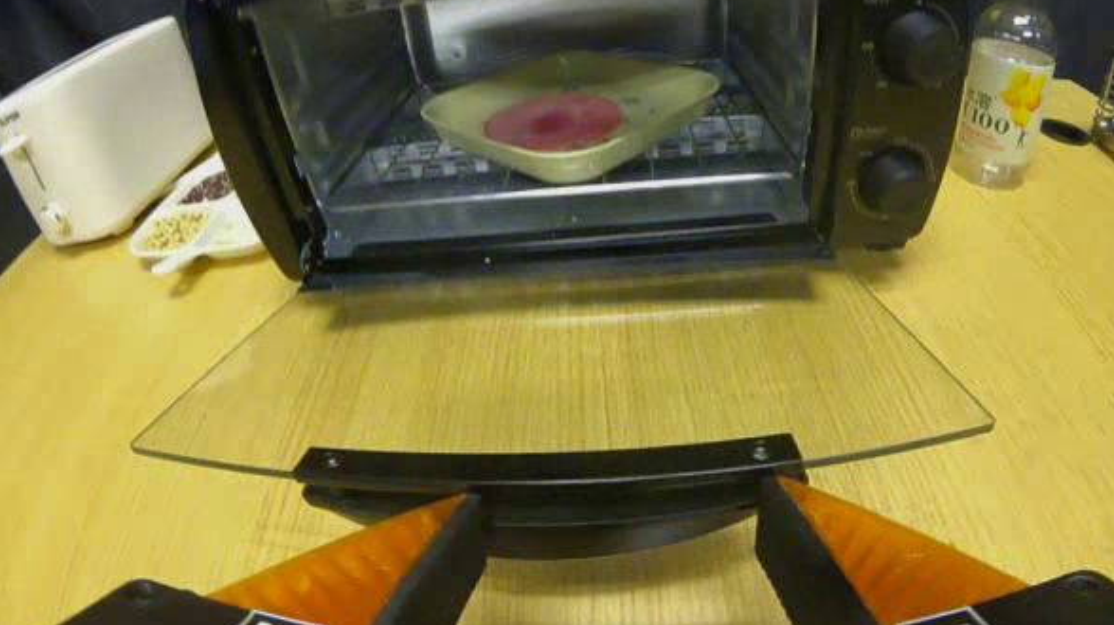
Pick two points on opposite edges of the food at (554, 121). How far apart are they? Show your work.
Actual size ≈ 7.6 cm
Opposite edges: (485, 121), (624, 121)
Size in pixels = 624 - 485 = 139 px
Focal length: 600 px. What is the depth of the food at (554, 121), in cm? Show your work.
Depth = focal length * actual size / size in pixels = 600 * 7.6 / 139 = 32.8 cm
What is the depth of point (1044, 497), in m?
0.17
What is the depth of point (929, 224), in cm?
32.5
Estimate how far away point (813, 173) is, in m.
0.26
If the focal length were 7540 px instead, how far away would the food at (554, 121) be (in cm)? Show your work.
Depth = focal length * actual size / size in pixels = 7540 * 7.6 / 139 = 412.3 cm
